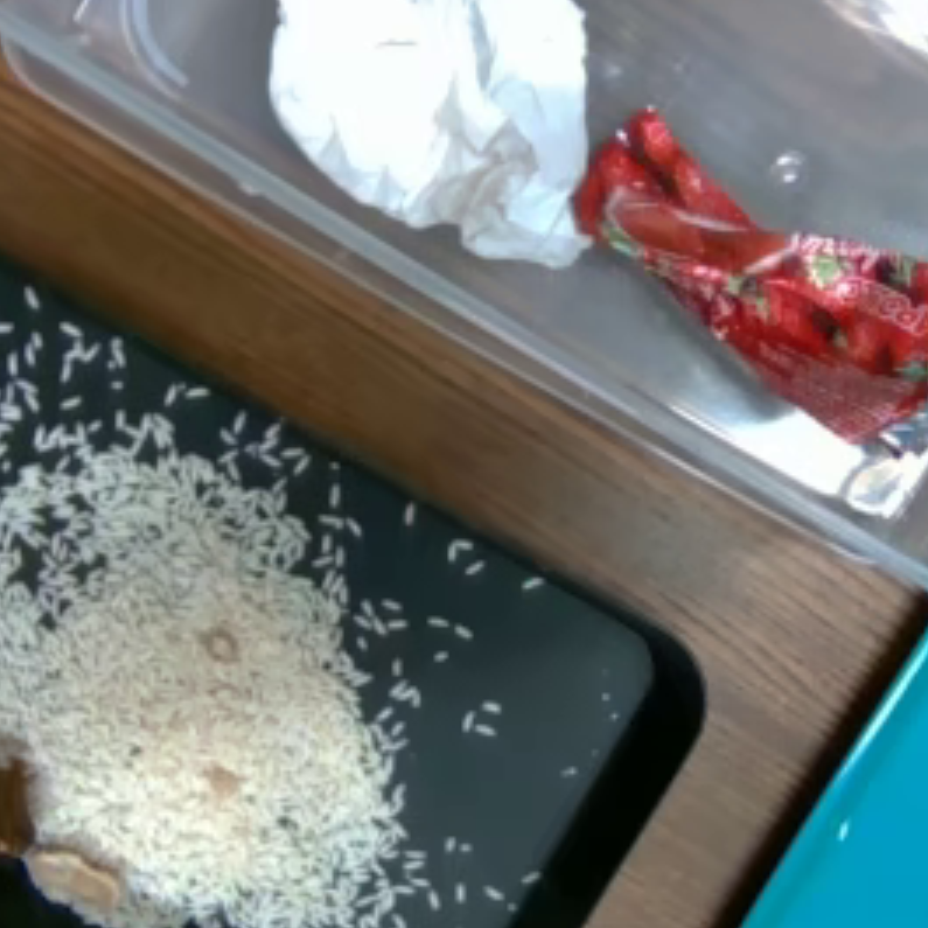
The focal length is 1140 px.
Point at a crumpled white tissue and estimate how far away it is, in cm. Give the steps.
Location: (414, 61)
Edges: (270, 79), (585, 74)
Size in the image = sqrt((585 - 270)^2 + (79 - 74)^2) = 315 px
Physical size: about 8.5 cm
Depth = focal length * physical size / size in the image = 1140 * 8.5 / 315 = 30.8 cm
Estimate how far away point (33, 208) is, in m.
0.339
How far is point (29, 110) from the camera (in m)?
0.336
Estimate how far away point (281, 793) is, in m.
0.357
